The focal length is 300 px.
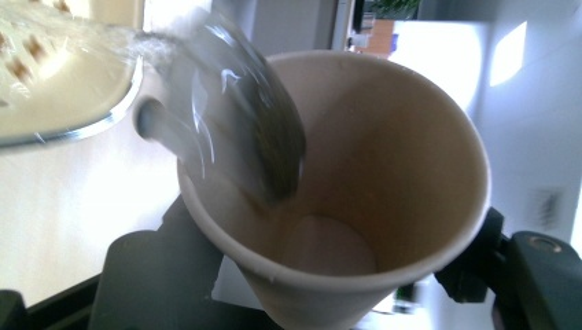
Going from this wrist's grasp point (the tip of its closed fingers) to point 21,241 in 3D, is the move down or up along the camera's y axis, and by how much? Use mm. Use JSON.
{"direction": "down", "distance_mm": 51}

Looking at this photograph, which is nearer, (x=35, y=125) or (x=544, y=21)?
(x=35, y=125)

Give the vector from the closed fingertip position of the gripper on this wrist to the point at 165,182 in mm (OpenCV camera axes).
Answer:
(-168, 16, 267)

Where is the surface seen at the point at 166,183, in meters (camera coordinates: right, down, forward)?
(-0.158, 0.024, 0.382)

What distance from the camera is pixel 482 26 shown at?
200.3 cm

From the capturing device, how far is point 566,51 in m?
1.716

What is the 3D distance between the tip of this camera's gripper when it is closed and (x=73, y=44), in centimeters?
12.6

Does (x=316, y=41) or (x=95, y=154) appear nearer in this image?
(x=95, y=154)

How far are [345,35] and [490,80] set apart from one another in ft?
3.894

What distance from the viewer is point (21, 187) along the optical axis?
21.7 cm

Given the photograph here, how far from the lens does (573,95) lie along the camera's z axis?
169.2cm

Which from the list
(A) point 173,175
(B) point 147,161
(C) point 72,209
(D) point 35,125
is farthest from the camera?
(A) point 173,175

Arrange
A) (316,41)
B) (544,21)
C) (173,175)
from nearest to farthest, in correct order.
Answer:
(173,175) < (316,41) < (544,21)

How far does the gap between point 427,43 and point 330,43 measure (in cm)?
99.8

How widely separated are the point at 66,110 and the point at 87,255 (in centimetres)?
21.6

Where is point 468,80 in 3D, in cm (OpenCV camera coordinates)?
(122.7, -57.9, 204.1)

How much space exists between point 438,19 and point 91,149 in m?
2.390

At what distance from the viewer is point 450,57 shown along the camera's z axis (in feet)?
6.777

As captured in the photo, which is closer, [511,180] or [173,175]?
[173,175]

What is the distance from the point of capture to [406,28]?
211.7 cm

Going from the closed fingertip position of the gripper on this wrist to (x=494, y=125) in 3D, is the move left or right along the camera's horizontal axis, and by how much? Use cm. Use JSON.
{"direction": "right", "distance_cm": 135.7}

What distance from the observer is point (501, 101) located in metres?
1.954

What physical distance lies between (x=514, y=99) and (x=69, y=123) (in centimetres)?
238.8

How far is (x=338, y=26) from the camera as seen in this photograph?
1.479m

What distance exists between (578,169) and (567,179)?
0.074 meters

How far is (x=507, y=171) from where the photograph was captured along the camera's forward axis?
1945mm

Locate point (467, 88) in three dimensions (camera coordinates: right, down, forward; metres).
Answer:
(1.221, -0.523, 2.046)
